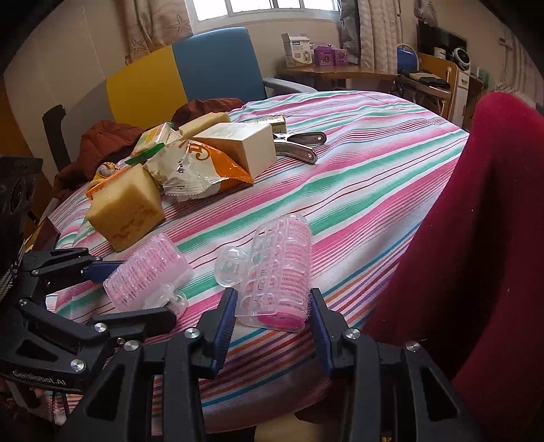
[request] What's the distance from my viewpoint to the sponge at (x=128, y=209)?
A) 0.31 meters B) 1.00 meters C) 0.17 meters D) 0.55 meters
[reply] C)
[request] What distance is pixel (x=212, y=208) from the camera at?
A) 0.20 meters B) 0.10 meters C) 0.42 meters
[reply] A)
[request] Is pixel (x=208, y=247) farther from the camera than pixel (x=191, y=305)?
A) No B) Yes
[reply] B)
